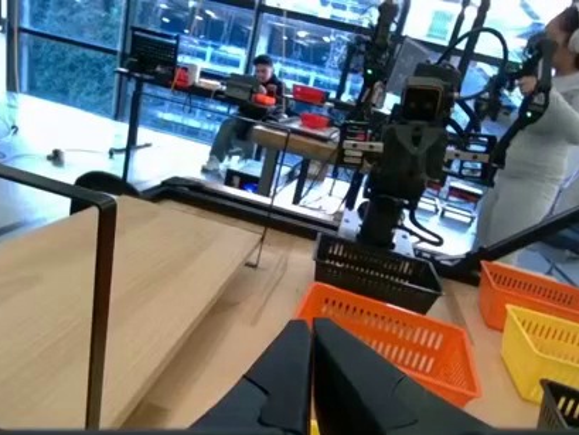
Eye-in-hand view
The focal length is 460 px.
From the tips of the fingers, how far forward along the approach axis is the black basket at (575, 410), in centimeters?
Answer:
The black basket at (575, 410): 20.9 cm.
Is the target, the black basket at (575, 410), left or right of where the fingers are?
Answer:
For the black basket at (575, 410), it's right.
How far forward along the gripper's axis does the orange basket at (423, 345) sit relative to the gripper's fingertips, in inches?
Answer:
It's 11.0 in.
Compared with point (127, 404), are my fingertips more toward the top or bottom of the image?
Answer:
The fingertips are nearer the top of the image than point (127, 404).
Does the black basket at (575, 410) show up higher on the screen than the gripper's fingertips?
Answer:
No.
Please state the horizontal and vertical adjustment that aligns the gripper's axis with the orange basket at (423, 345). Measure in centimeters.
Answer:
Move 13.6 cm right and 16.6 cm down.
